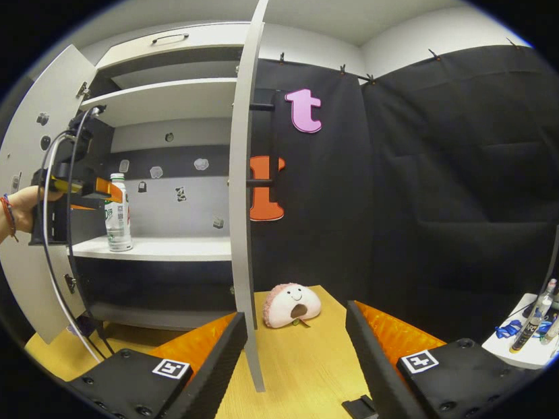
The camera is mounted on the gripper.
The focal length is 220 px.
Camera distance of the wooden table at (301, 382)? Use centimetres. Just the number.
37.9
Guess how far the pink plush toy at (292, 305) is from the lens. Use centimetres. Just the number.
68.0
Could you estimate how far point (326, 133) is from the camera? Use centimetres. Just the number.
96.7
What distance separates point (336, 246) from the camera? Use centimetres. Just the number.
100.7
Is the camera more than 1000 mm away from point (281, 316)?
No
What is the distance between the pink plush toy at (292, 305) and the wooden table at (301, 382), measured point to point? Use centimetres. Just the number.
32.5
